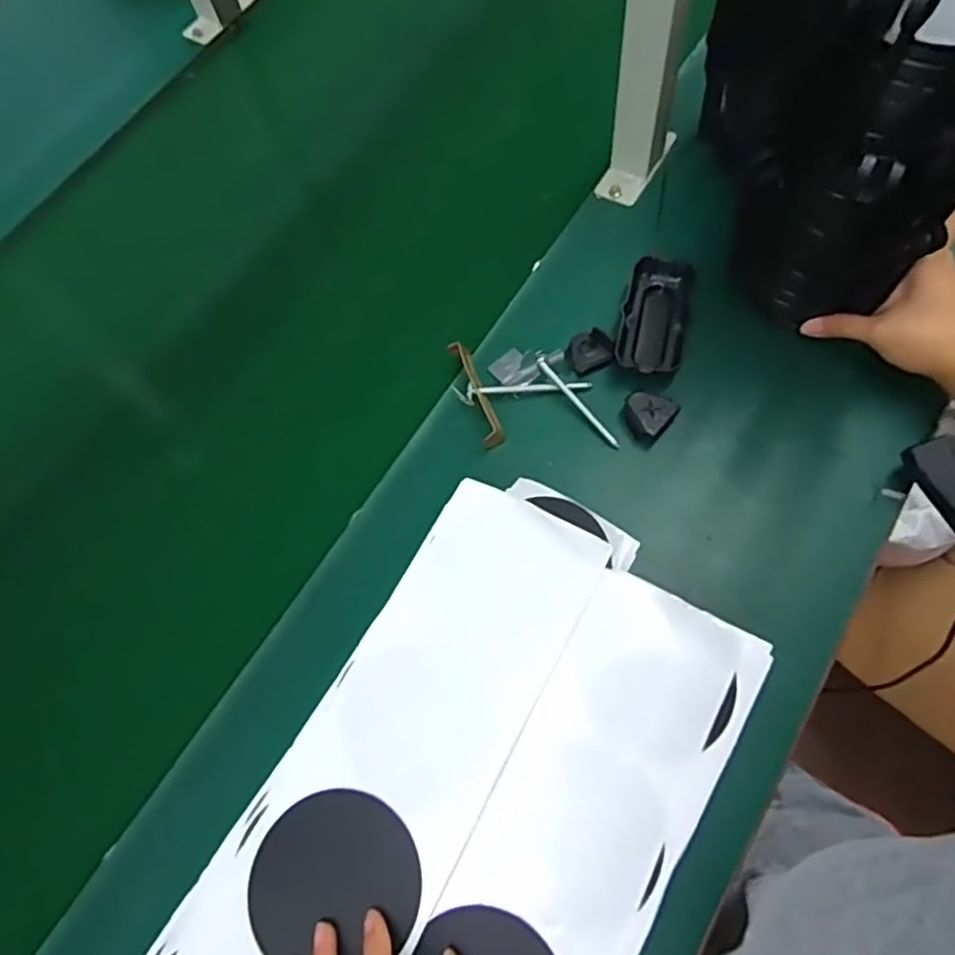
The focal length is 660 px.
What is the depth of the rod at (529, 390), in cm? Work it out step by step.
Endpoints: (451, 390), (591, 387)
True span: about 11.6 cm
Span in the image = sqrt((591 - 451)^2 + (390 - 387)^2) = 140 px
Depth = focal length * true span / span in the image = 660 * 11.6 / 140 = 54.7 cm
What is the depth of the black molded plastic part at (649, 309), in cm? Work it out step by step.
Endpoints: (666, 260), (645, 375)
True span: about 9.7 cm
Span in the image = sqrt((666 - 645)^2 + (375 - 260)^2) = 117 px
Depth = focal length * true span / span in the image = 660 * 9.7 / 117 = 54.7 cm
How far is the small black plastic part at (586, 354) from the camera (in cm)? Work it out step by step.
Endpoints: (567, 361), (613, 340)
True span: about 4.2 cm
Span in the image = sqrt((613 - 567)^2 + (361 - 340)^2) = 51 px
Depth = focal length * true span / span in the image = 660 * 4.2 / 51 = 54.4 cm
